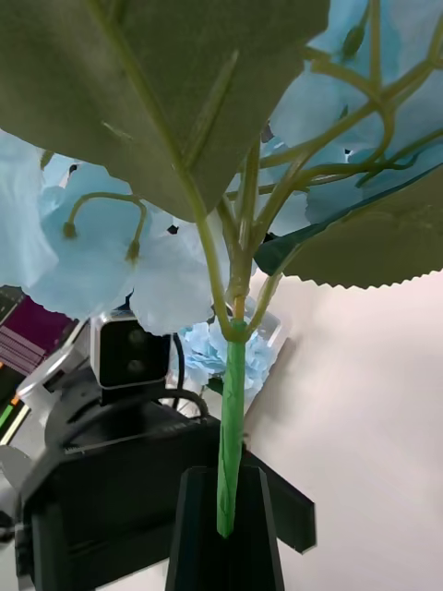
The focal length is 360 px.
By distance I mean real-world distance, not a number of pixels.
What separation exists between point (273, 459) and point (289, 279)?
35.6 centimetres

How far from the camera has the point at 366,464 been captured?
0.39 metres

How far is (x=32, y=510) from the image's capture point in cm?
15.0

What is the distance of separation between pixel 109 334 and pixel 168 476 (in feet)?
0.25

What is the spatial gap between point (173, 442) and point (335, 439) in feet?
1.04

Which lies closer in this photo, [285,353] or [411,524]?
[411,524]

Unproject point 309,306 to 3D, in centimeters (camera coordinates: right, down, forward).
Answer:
(15.9, 1.6, 62.3)

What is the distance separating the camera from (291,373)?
0.56 meters

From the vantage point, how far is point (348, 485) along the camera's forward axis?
387mm

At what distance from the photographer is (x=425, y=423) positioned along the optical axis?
363 millimetres

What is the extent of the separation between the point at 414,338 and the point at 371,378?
0.228 feet

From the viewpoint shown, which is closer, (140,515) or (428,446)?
(140,515)

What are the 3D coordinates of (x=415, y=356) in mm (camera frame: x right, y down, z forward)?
(229, 69, 414)

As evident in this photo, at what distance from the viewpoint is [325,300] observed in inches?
23.56

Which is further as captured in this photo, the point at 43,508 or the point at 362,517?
the point at 362,517

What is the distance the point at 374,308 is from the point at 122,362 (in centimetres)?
40.8

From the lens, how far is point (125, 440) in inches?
6.83

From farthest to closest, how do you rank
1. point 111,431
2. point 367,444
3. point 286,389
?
point 286,389
point 367,444
point 111,431

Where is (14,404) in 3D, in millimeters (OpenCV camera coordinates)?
(-926, 495, 1646)

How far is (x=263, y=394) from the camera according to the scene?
0.58 metres

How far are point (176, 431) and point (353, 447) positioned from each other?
0.997 ft

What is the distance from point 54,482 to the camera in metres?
0.15

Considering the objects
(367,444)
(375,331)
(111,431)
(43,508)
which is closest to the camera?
(43,508)
